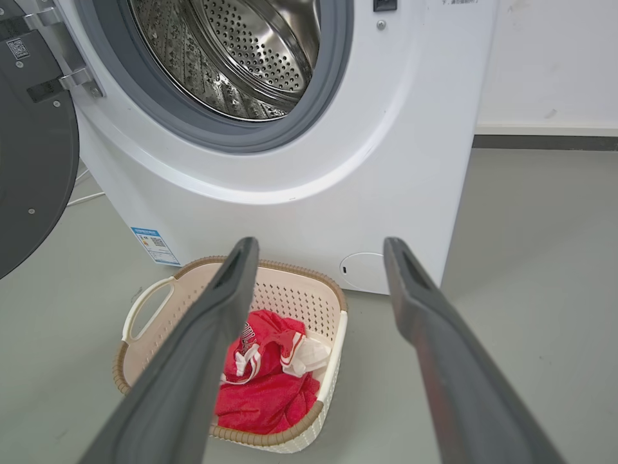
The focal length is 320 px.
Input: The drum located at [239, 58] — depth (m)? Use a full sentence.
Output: From the look of it, the drum located at [239, 58] is 0.719 m from the camera.
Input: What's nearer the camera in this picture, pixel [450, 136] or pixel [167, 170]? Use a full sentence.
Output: Depth-wise, of pixel [450, 136] and pixel [167, 170], the nearer is pixel [450, 136].
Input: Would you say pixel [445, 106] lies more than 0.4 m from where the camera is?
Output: no
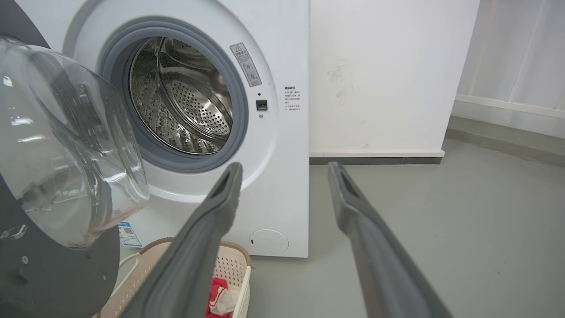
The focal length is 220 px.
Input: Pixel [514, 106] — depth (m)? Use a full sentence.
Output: From the look of it, pixel [514, 106] is 1.209 m from the camera.
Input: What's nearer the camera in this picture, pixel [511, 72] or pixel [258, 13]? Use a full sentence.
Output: Depth-wise, of pixel [511, 72] and pixel [258, 13], the nearer is pixel [258, 13].
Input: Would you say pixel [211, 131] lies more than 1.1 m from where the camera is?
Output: no
